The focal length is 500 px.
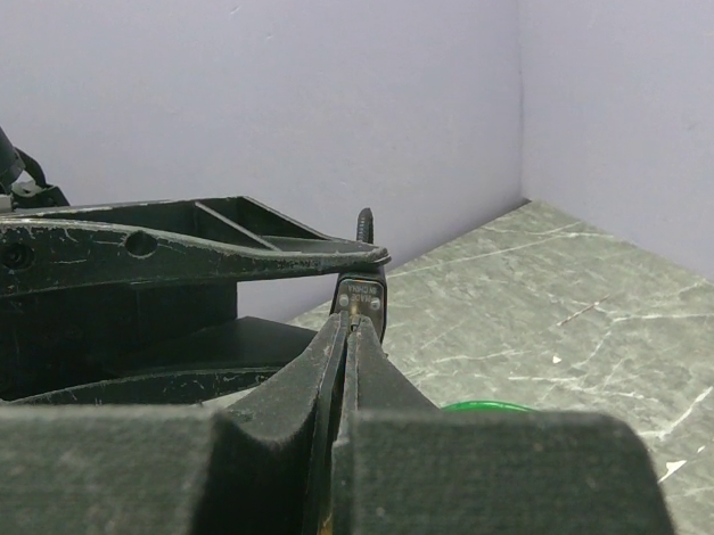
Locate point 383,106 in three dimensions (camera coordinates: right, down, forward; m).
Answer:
(0.042, -0.252, 0.771)

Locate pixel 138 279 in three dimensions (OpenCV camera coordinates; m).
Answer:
(-0.069, 0.004, 0.158)

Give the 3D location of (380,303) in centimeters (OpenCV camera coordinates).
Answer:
(0.8, 1.2, 16.5)

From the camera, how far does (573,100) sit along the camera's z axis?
78.4 cm

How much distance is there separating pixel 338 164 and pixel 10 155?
23.15 inches

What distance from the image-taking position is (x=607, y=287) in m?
0.728

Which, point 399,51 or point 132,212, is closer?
point 132,212

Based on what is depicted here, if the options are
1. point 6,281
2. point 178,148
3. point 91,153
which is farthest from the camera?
point 178,148

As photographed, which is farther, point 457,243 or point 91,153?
point 457,243

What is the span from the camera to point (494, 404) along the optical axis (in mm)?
604

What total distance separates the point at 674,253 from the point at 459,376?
393 mm

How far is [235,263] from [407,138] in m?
0.698

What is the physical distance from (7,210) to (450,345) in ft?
2.012

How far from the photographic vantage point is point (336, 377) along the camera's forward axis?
0.096 m

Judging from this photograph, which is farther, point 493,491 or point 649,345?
point 649,345

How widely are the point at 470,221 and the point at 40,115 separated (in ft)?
2.345

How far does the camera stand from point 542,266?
79.9 centimetres

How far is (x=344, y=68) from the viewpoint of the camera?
0.715 m

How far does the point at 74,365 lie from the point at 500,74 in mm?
843

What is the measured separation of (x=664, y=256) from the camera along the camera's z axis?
2.473 ft

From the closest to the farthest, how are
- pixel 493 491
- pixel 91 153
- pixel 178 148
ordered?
pixel 493 491
pixel 91 153
pixel 178 148

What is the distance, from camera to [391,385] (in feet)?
0.297

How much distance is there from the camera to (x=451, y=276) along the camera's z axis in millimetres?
827
